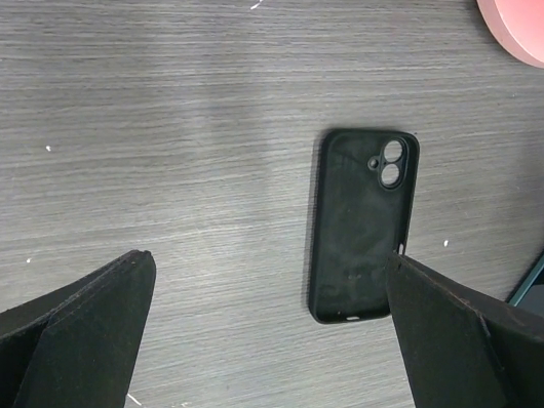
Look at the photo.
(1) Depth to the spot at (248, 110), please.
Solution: Estimated at 0.265 meters.
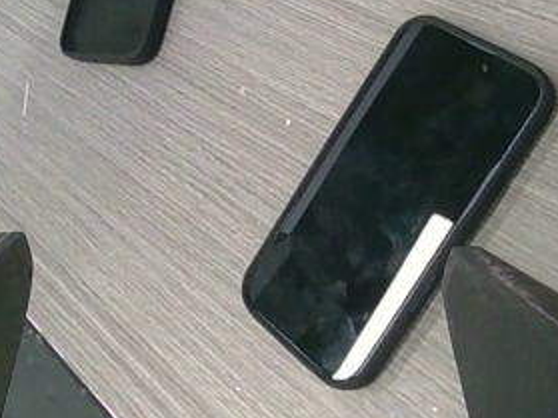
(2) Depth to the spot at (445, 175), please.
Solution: Estimated at 0.310 meters.
